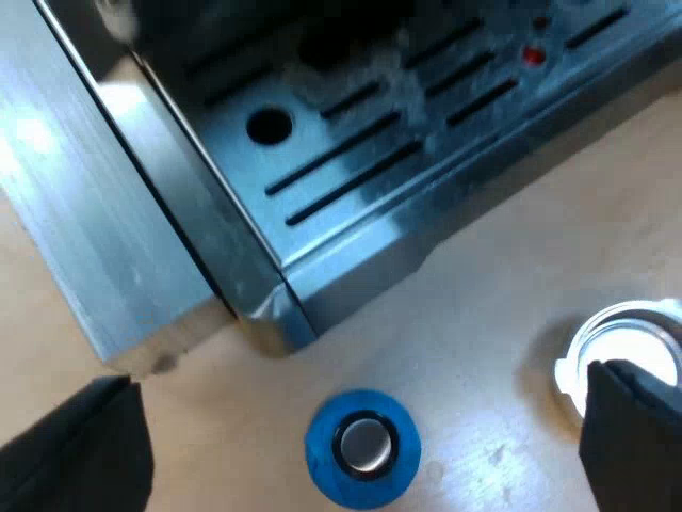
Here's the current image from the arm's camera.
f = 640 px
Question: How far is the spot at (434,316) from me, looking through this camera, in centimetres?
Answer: 30.9 cm.

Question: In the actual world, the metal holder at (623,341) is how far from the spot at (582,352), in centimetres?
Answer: 1.9 cm.

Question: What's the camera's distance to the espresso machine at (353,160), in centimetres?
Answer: 26.5 cm.

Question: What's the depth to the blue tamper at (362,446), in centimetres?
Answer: 27.9 cm.

